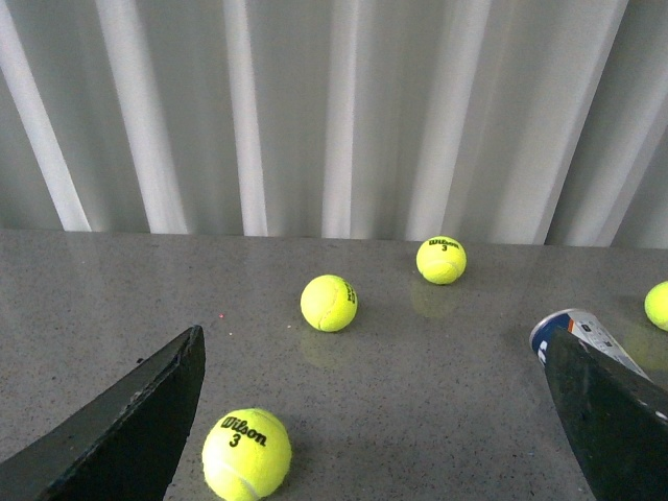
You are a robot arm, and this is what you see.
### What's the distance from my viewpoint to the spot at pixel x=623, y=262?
Approximately 69.7cm.

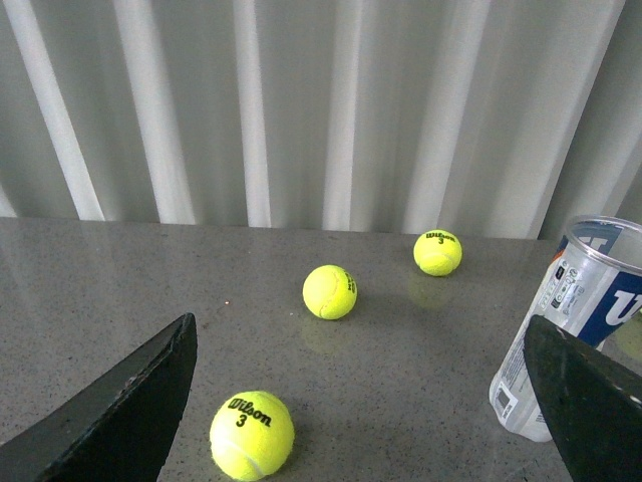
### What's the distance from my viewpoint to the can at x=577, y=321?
Approximately 29.7cm.

